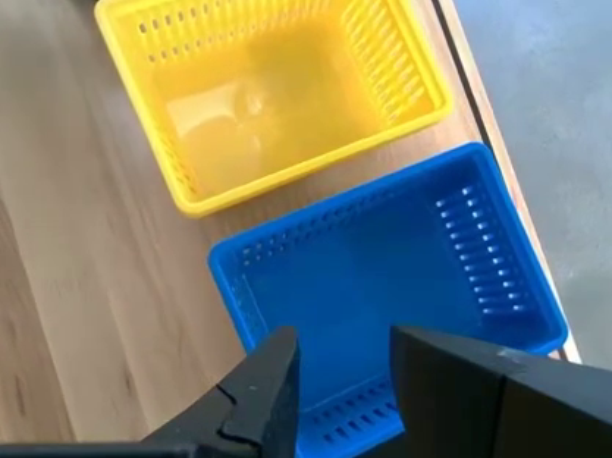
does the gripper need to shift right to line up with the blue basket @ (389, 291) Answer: yes
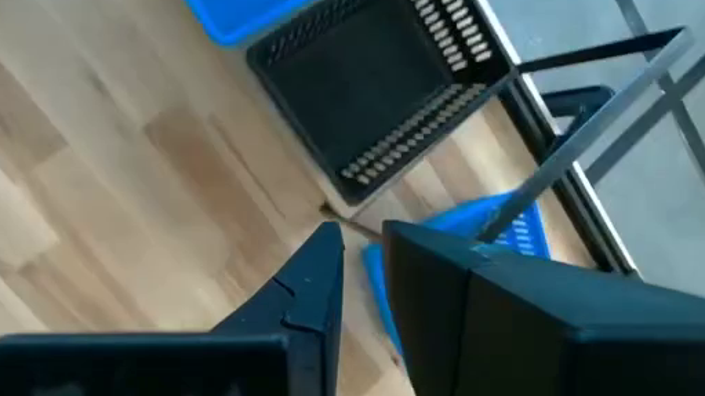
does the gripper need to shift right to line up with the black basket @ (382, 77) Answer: yes
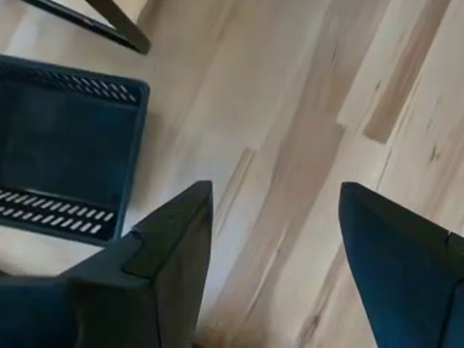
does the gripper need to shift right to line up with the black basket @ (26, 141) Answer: no
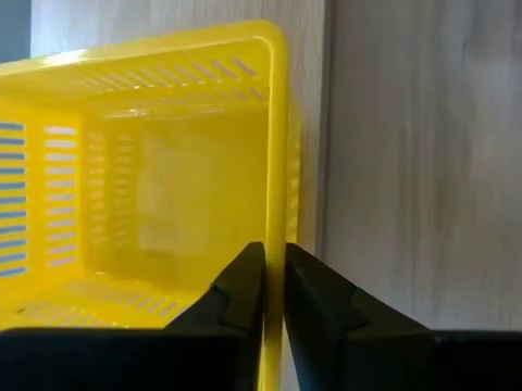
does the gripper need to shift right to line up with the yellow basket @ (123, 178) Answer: no
